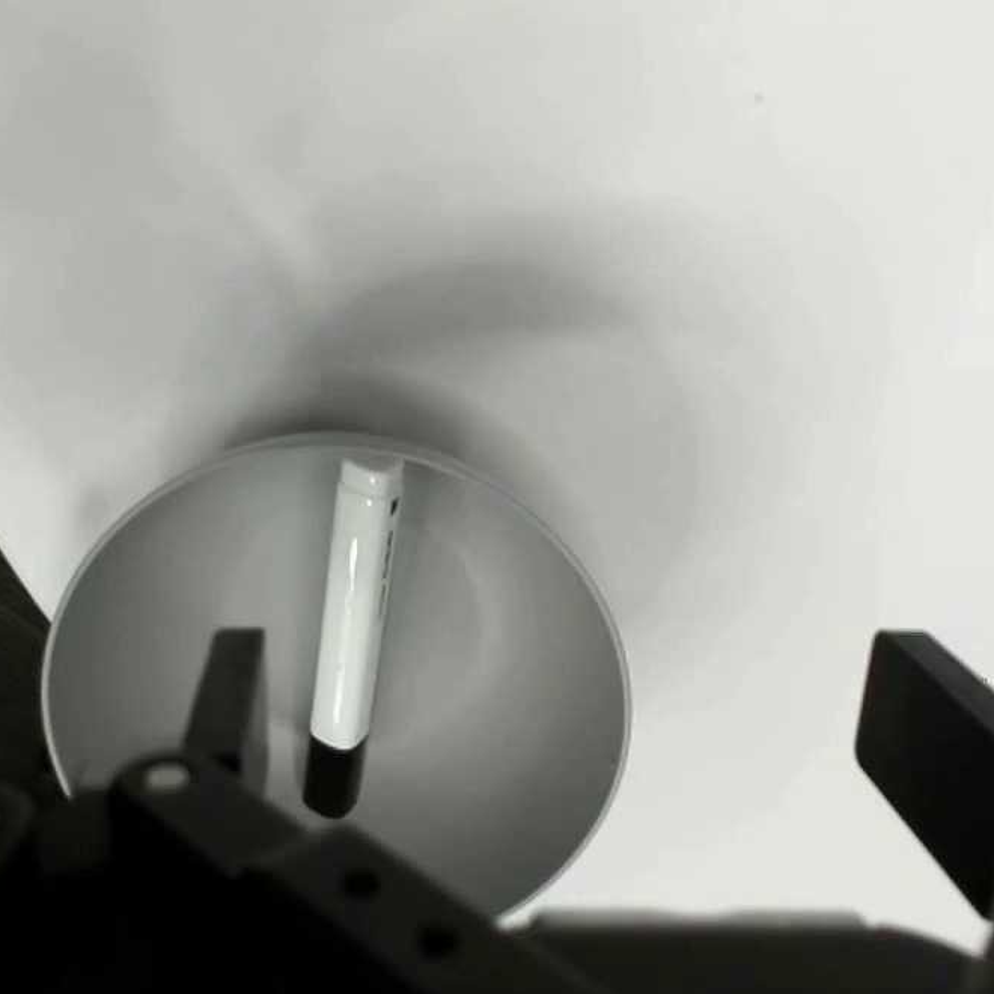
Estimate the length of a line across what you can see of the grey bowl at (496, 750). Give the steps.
Real span ≈ 16.5 cm
Opposite edges: (79, 572), (627, 731)
Span in the image = √((627 - 79)² + (731 - 572)²) = 571 px
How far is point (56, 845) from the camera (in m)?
0.113
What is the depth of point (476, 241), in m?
0.332
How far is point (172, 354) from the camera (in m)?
0.348
